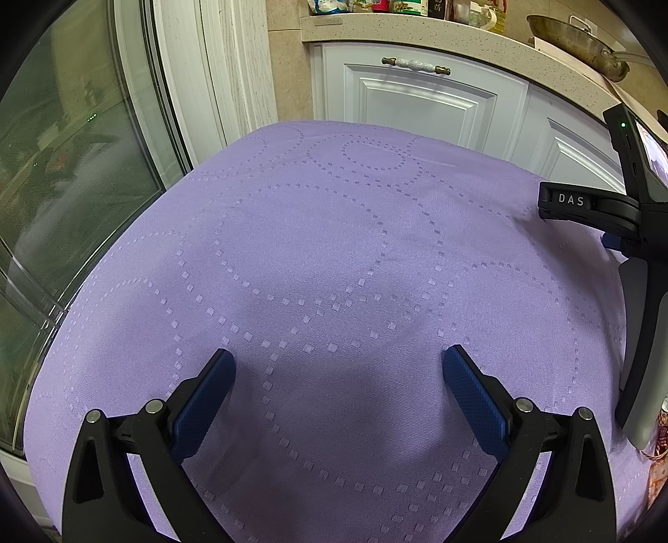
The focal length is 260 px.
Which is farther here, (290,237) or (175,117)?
(175,117)

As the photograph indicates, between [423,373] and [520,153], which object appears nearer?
[423,373]

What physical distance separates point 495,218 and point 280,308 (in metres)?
0.167

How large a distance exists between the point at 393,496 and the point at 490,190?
0.764 feet

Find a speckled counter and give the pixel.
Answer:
(417, 29)

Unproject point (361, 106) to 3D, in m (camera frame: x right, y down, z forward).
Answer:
(0.047, -0.353, 0.430)

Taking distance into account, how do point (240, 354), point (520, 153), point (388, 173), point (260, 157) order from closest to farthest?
point (240, 354) → point (388, 173) → point (260, 157) → point (520, 153)

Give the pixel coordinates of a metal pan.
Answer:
[580, 42]

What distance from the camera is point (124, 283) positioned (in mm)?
129

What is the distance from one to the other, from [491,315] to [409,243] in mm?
64

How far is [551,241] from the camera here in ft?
0.508

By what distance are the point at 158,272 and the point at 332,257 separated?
0.365 feet

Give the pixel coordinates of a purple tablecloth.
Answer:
[334, 250]

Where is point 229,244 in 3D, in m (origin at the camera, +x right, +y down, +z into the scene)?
(-0.067, -0.022, 0.146)

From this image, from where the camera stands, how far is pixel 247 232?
152mm

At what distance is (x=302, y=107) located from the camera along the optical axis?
1.518 ft

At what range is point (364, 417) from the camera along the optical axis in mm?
94

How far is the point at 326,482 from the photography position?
7.7 cm

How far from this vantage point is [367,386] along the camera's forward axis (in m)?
0.101

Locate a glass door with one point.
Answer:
(62, 188)

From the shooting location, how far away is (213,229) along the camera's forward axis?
15.5 cm
